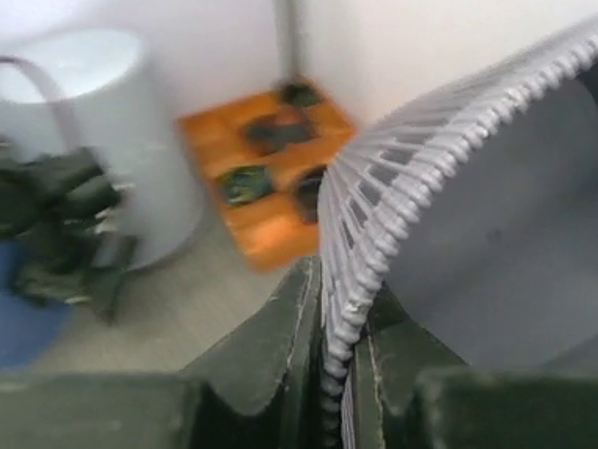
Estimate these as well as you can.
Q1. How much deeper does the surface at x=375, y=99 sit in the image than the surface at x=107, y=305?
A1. 0.254 m.

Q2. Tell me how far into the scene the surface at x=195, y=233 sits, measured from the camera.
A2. 0.968 m.

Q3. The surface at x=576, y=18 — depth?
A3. 0.601 m.

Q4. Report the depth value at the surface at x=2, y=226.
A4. 0.607 m.

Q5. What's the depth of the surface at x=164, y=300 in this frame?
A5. 0.885 m.

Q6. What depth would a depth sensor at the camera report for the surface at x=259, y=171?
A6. 0.958 m.

